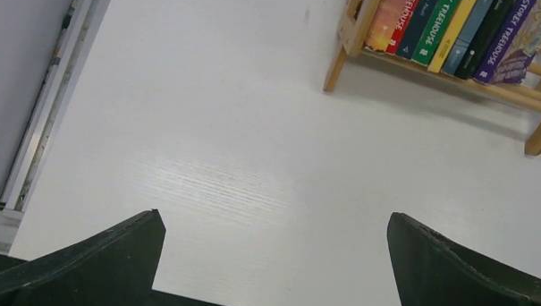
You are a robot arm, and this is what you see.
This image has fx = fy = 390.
Judging from the image, how far is pixel (431, 259) from pixel (330, 243)? Measure in inches. Number only.
16.6
What's the camera depth reading for pixel (502, 124)? Measure in inches. Number only.
23.5
Figure out whether pixel (119, 53) or pixel (454, 38) is nearer the camera.
pixel (454, 38)
Depth order question: does pixel (431, 259) come after pixel (496, 234) going away from the camera?
No
Depth of pixel (330, 243) from the viewer? Measure in inches. Number only.
20.1
Say the depth of pixel (19, 51). Measure in inches. Number only.
18.5
